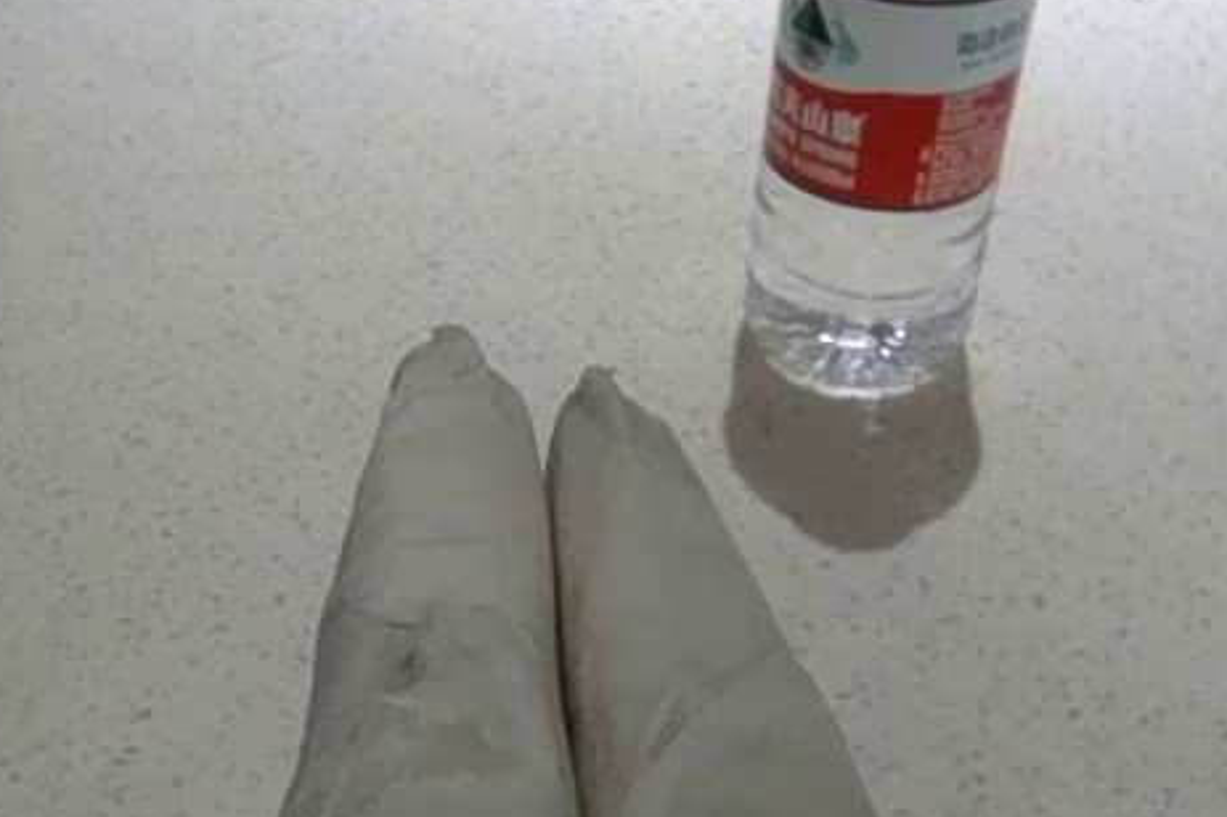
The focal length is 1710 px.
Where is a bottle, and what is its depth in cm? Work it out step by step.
Location: (910, 38)
Opposite edges: (776, 2), (1029, 31)
Size in the image = sqrt((1029 - 776)**2 + (31 - 2)**2) = 255 px
True size ~ 5.9 cm
Distance = focal length * true size / size in the image = 1710 * 5.9 / 255 = 39.6 cm
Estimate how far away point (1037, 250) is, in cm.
50.7
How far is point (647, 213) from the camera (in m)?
0.534
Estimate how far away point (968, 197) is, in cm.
42.7
